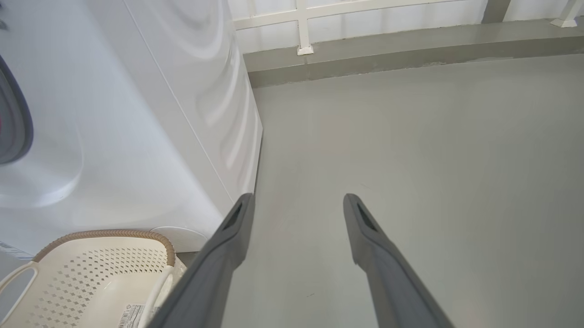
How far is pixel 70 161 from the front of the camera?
27.9 cm

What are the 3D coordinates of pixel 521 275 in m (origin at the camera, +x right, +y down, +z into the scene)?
(0.379, 0.184, 0.348)

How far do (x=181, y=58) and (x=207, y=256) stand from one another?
0.283 meters

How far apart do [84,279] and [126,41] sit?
18.96 inches

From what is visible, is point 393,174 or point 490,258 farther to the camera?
point 393,174

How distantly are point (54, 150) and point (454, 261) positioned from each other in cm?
62.4

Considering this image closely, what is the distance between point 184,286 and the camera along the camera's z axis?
0.059 metres

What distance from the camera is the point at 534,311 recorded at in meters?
0.312

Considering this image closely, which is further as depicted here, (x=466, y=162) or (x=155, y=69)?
(x=466, y=162)

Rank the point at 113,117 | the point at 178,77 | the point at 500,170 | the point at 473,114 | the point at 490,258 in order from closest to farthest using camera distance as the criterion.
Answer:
1. the point at 113,117
2. the point at 178,77
3. the point at 490,258
4. the point at 500,170
5. the point at 473,114

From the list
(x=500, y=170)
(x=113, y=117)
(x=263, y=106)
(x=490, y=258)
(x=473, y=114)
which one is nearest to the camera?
(x=113, y=117)

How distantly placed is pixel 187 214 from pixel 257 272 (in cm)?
17.8

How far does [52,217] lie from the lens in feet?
1.160

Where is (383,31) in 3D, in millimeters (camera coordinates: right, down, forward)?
(419, -604, 1002)

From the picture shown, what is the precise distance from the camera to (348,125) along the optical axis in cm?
68.5

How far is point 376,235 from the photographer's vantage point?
7.7 cm

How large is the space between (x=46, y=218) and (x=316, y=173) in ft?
1.727

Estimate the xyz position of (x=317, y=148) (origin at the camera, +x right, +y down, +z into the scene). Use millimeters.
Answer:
(74, -44, 637)

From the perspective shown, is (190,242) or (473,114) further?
(473,114)

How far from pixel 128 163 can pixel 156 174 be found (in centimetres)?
3.3

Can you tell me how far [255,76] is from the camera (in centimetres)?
92.3

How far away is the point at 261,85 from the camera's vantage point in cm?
95.3

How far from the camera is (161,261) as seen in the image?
1.311 ft
